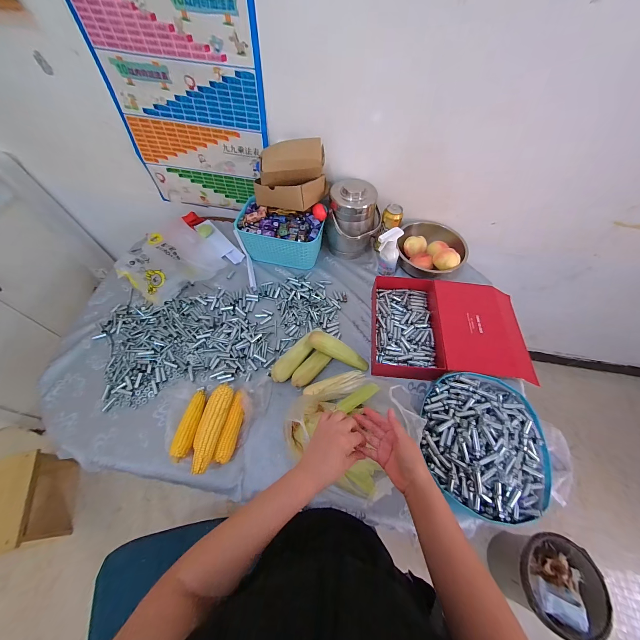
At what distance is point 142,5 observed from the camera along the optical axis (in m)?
0.636

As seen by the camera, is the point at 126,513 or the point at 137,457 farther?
the point at 126,513

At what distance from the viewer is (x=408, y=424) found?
1.629ft

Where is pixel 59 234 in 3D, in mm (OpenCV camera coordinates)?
(-1229, -405, 1289)

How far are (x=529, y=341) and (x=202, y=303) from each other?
169.6 cm

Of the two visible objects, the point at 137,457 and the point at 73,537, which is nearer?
the point at 137,457

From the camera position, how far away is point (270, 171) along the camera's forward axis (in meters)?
0.746

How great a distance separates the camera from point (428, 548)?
0.371m

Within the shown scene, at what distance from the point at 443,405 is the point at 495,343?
263mm

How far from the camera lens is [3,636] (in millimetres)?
956

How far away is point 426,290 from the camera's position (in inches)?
35.18

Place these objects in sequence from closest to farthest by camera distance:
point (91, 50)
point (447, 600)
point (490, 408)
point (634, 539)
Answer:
point (447, 600) < point (490, 408) < point (91, 50) < point (634, 539)

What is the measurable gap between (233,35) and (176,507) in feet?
5.538

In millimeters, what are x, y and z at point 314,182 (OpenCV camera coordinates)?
(-16, -432, 855)

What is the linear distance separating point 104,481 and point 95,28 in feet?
5.214

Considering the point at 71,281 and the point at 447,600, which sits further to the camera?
the point at 71,281

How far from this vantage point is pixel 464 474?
555mm

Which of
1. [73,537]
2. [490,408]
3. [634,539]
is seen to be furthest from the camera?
[634,539]

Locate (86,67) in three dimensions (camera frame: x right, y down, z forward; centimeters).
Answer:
(-70.3, -75.8, 82.0)

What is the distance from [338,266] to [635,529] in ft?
6.277

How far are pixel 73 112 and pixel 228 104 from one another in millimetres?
562

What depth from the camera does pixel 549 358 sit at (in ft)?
5.268

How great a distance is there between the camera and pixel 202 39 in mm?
665
